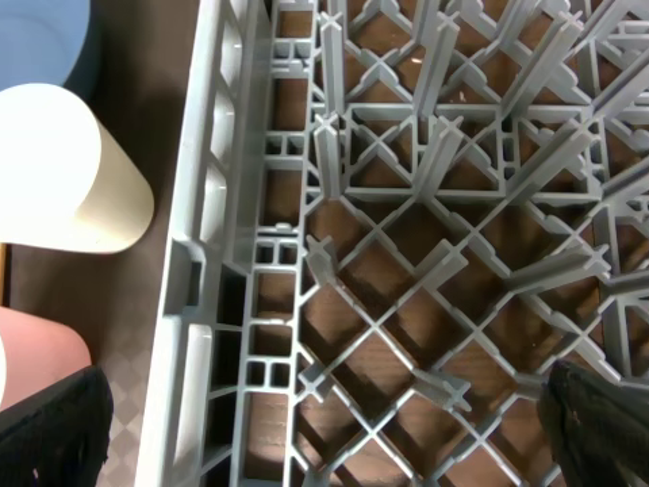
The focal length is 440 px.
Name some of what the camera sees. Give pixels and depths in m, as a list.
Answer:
- grey rack [230,203]: 0.214 m

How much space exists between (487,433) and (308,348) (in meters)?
0.103

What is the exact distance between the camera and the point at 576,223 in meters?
0.247

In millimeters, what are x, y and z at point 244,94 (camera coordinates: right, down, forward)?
(-42, -79, 230)

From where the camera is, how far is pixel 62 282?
0.270 m

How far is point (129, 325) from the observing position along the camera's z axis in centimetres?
26.1

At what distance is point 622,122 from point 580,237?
0.087 meters

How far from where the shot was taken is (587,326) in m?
0.231

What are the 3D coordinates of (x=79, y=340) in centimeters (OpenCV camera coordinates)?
(-14.4, 5.7, 25.5)

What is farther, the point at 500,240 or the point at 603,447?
the point at 500,240

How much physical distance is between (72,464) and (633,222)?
0.282 metres

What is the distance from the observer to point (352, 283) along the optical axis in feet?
0.857

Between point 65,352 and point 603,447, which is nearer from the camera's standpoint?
point 603,447

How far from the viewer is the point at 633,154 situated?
260mm

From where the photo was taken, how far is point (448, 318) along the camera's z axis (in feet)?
0.833

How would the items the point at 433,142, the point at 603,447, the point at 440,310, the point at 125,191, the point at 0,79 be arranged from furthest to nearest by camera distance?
1. the point at 0,79
2. the point at 440,310
3. the point at 125,191
4. the point at 433,142
5. the point at 603,447

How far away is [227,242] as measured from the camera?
21.0 centimetres

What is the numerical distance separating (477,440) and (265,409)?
0.113 meters
